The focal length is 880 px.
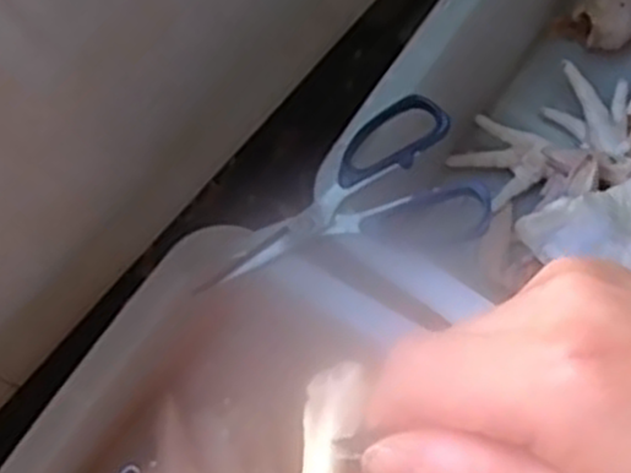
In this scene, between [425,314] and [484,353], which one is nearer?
[484,353]

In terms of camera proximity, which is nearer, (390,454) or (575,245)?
(390,454)

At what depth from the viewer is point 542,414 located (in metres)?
0.200

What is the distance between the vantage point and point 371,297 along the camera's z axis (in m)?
0.529

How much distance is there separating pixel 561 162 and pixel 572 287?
44.1cm

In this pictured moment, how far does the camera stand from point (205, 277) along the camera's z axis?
530mm

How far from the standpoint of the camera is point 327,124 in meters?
0.716

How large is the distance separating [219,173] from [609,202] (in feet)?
0.904

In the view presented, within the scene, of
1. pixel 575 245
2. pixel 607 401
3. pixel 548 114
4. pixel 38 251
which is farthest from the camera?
pixel 548 114

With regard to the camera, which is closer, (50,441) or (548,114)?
(50,441)

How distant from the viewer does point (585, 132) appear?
2.245 ft

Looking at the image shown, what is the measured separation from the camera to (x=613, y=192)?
0.615 metres

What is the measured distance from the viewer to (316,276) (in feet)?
1.740

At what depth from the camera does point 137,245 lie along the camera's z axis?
599mm

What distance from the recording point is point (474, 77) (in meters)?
0.723

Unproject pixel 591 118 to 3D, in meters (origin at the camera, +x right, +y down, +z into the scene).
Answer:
(0.215, -0.092, 0.681)

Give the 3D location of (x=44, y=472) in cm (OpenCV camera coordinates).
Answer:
(-15.9, 13.8, 51.9)

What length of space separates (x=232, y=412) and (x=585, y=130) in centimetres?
35.3

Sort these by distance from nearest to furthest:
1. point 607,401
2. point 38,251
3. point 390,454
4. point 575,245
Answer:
point 607,401 → point 390,454 → point 38,251 → point 575,245

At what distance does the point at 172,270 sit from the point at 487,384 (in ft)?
1.143

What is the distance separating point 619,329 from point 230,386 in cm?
36.8

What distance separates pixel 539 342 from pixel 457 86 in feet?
1.779

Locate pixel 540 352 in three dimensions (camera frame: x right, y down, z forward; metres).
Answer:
(0.052, 0.027, 0.203)
